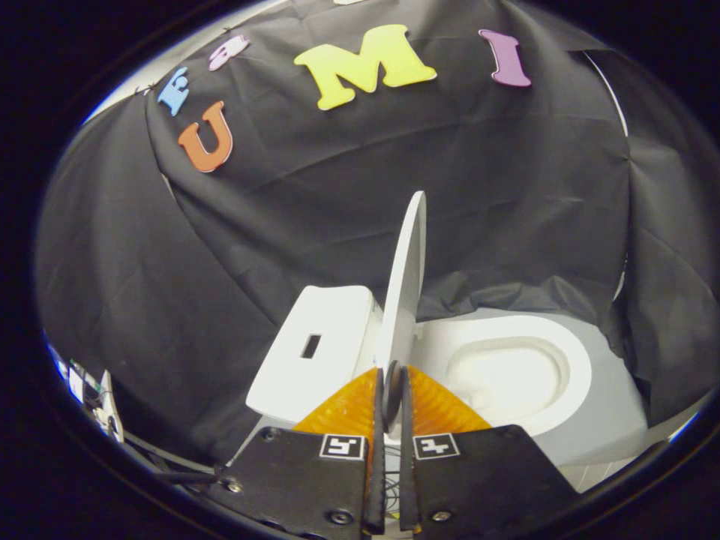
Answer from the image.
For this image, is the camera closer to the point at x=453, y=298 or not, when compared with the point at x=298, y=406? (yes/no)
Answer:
no
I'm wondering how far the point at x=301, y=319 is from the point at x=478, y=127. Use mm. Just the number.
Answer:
862
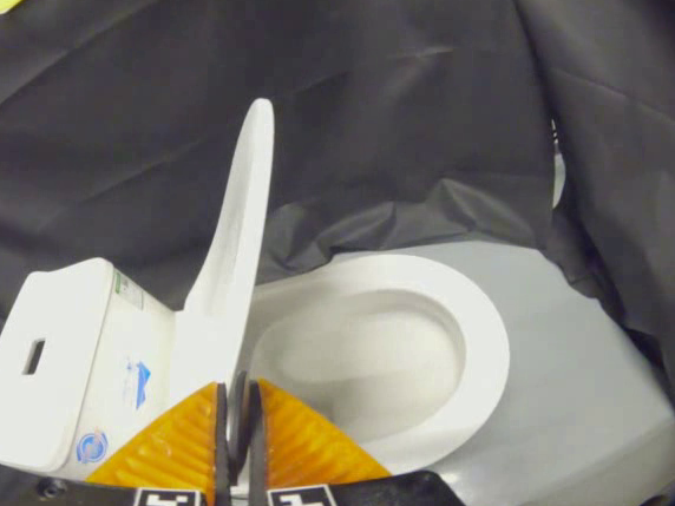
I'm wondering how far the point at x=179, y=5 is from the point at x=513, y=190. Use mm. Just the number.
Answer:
1040
